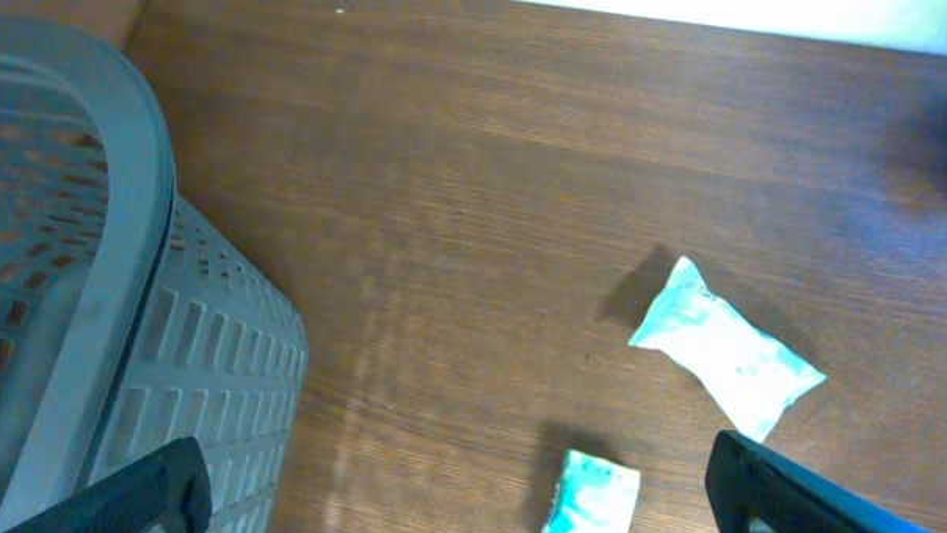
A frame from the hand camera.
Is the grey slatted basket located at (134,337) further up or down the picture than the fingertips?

up

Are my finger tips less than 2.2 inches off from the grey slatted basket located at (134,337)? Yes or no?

no

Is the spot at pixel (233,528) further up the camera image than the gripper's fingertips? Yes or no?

no

